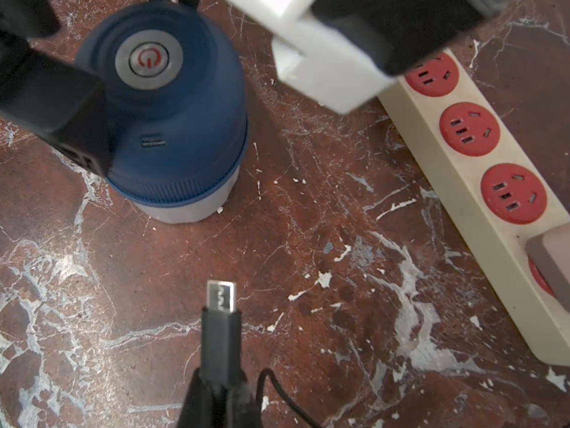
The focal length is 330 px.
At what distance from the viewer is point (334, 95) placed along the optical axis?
3.68 inches

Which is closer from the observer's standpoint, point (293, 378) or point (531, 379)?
point (293, 378)

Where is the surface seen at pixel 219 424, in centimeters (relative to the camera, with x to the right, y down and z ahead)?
(-1.6, 4.5, 7.9)

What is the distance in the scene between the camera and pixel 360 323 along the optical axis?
0.769 feet

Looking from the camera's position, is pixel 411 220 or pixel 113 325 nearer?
pixel 113 325

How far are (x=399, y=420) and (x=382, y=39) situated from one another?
0.21 meters

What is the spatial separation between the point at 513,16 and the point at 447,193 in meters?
0.17

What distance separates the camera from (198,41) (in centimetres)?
13.8

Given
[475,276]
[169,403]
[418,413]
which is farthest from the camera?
[475,276]

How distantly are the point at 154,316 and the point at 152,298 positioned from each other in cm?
1.1

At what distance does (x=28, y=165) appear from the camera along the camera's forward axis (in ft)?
0.73

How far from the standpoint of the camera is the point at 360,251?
0.809 ft

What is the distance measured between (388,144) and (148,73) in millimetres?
193

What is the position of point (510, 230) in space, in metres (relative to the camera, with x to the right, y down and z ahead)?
(0.130, 0.008, 0.235)

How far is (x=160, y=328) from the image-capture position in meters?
0.21

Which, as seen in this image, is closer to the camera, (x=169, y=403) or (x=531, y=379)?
(x=169, y=403)

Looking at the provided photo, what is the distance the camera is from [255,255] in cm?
23.4

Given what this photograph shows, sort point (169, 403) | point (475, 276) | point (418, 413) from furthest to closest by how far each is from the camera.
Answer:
point (475, 276)
point (418, 413)
point (169, 403)

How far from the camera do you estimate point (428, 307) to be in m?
0.24

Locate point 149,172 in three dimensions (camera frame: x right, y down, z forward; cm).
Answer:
(-6.0, -1.7, 13.7)

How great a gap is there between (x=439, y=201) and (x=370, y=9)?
0.21m

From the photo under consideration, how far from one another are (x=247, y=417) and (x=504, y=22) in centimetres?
35.9

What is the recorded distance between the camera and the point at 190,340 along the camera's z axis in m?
0.21
